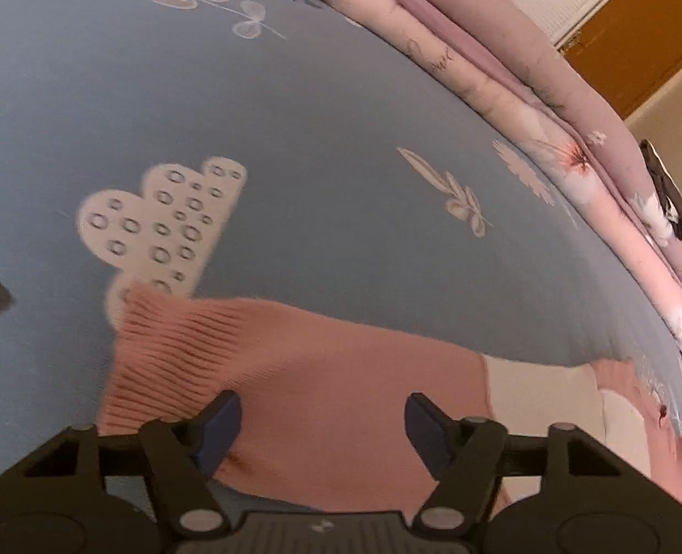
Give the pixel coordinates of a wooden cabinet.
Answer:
(639, 48)

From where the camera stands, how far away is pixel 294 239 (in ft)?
0.767

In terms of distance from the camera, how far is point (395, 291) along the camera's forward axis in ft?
0.849

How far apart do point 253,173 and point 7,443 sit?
20.2 centimetres

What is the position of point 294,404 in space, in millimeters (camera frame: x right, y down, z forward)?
(-20, 55, 169)

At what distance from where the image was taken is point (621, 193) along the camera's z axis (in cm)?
70.3

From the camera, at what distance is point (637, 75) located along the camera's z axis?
184.5 cm

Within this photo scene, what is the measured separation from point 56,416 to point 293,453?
9.7 cm

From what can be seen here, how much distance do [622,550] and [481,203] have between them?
1.356ft

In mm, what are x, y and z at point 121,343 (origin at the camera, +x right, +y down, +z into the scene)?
(-88, 26, 145)

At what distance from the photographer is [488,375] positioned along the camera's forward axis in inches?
10.25

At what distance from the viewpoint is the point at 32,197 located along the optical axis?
0.153 metres

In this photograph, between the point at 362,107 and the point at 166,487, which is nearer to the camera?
the point at 166,487

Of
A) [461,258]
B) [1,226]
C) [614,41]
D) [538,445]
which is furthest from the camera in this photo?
[614,41]

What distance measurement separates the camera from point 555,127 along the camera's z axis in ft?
2.120

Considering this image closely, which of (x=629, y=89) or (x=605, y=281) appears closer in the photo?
(x=605, y=281)

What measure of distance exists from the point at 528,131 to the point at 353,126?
46.6cm

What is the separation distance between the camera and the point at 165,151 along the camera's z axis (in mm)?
216
